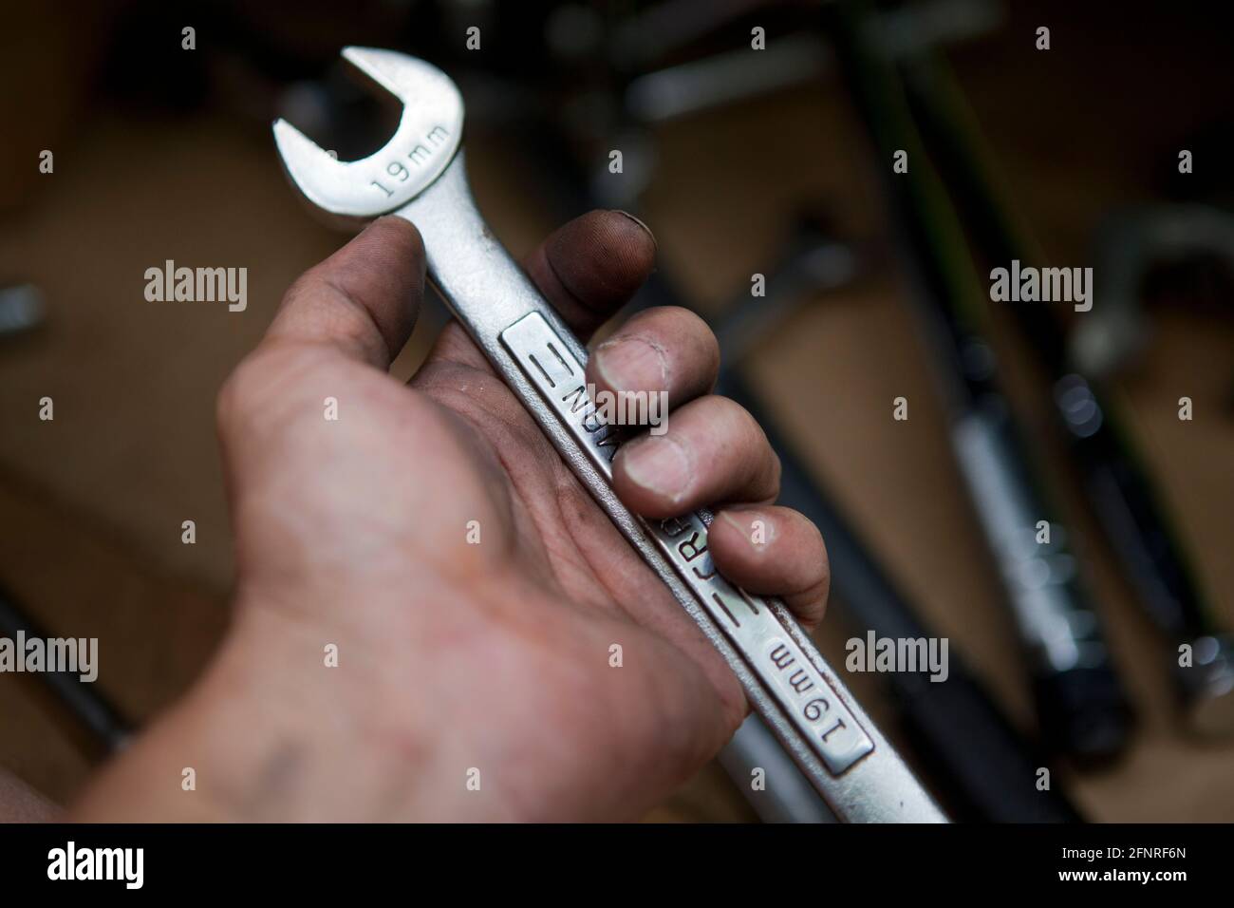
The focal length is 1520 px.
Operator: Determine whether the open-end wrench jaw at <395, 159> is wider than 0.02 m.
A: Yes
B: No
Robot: A
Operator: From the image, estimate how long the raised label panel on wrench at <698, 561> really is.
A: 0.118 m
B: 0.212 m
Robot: A
